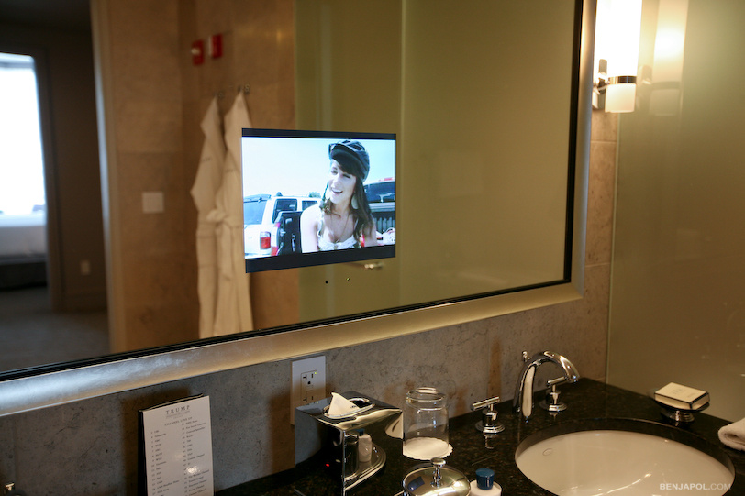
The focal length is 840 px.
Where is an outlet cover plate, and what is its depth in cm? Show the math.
Pixel: (306, 382)
Edges: (292, 424), (316, 357)
Apparent span = sqrt((316 - 292)^2 + (424 - 357)^2) = 71 px
Physical span ≈ 10.7 cm
Depth = focal length * physical span / apparent span = 840 * 10.7 / 71 = 126.6 cm
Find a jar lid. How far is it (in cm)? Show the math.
Pixel: (436, 480)
Edges: (404, 479), (469, 482)
Apparent span = sqrt((469 - 404)^2 + (482 - 479)^2) = 65 px
Physical span ≈ 9.0 cm
Depth = focal length * physical span / apparent span = 840 * 9.0 / 65 = 116.3 cm
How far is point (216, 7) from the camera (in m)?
1.141
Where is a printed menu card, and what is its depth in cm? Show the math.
Pixel: (176, 448)
Edges: (172, 495), (180, 400)
Apparent span = sqrt((180 - 172)^2 + (495 - 400)^2) = 95 px
Physical span ≈ 12.6 cm
Depth = focal length * physical span / apparent span = 840 * 12.6 / 95 = 111.4 cm
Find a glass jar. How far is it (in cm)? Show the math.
Pixel: (426, 424)
Edges: (425, 388), (427, 459)
Apparent span = sqrt((427 - 425)^2 + (459 - 388)^2) = 71 px
Physical span ≈ 11.4 cm
Depth = focal length * physical span / apparent span = 840 * 11.4 / 71 = 134.9 cm
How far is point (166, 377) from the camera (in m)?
1.123
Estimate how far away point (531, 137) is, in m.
1.621
